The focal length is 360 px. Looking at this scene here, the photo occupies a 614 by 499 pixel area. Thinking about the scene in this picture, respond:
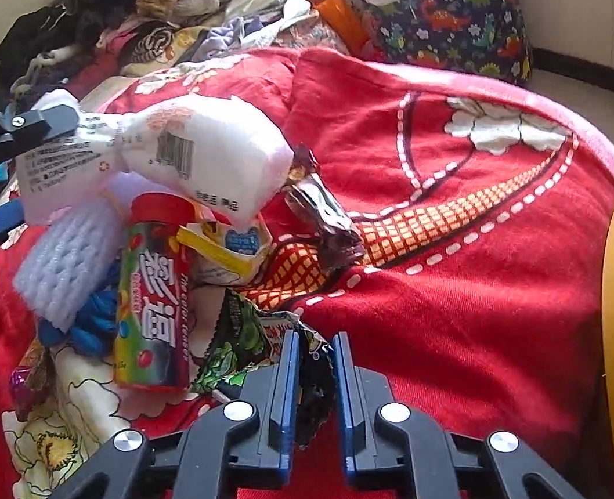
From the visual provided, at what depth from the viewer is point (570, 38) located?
2.757 ft

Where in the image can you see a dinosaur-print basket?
(458,25)

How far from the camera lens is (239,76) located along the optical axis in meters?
0.331

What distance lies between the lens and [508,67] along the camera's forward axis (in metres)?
0.869

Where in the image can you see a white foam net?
(63, 268)

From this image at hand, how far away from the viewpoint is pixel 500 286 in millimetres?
129

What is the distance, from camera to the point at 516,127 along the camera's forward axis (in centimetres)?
17.6

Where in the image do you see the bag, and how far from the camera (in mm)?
(202, 152), 142 mm

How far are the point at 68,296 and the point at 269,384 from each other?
4.50 inches

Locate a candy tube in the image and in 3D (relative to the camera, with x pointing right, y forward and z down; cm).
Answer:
[153,297], at (-6.5, 14.0, 2.0)

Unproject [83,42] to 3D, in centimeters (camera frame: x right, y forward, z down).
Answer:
(-101.6, 117.1, -94.0)

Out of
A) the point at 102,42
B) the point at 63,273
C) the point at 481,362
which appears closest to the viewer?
the point at 481,362

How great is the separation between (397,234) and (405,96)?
117 millimetres

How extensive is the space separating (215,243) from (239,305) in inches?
1.23

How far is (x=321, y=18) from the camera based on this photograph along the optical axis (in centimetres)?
122.5

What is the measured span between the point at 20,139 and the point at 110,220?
0.066 metres

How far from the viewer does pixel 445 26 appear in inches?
32.13

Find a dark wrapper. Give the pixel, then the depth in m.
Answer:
[324,216], 0.158 m

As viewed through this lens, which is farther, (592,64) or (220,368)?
(592,64)

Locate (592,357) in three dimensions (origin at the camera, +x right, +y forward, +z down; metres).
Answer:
(0.124, 0.112, 0.047)

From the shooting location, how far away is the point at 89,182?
0.154m

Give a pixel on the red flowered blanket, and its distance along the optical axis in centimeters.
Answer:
(463,309), 12.5 centimeters
